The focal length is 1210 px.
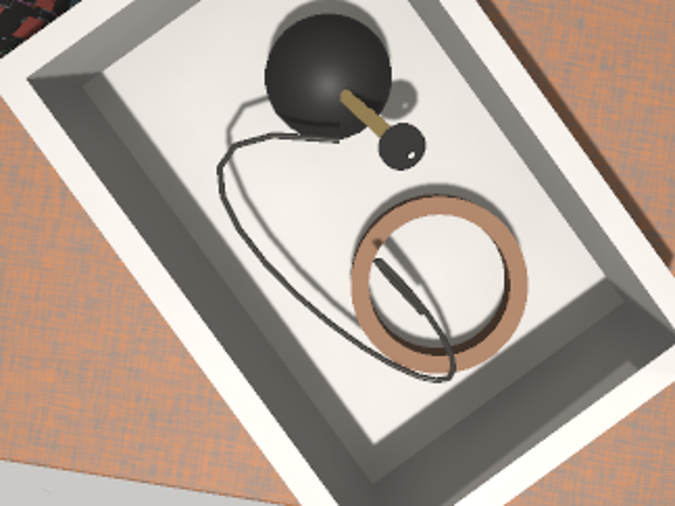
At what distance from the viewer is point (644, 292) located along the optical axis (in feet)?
1.867

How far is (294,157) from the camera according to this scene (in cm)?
66.8

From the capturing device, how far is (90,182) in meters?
0.553

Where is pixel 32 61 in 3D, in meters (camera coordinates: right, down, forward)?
(-0.138, -0.087, 0.548)

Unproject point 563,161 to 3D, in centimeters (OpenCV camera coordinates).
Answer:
(10.4, -4.2, 55.1)

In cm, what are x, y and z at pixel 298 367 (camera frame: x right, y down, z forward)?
(-2.1, 6.3, 68.1)

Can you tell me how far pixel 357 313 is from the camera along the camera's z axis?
0.653 metres

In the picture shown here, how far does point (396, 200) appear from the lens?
67.0 centimetres

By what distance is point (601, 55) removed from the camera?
2.177 ft

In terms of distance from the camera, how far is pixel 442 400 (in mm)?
682

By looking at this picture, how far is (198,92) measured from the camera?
665 millimetres

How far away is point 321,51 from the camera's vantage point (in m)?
0.598
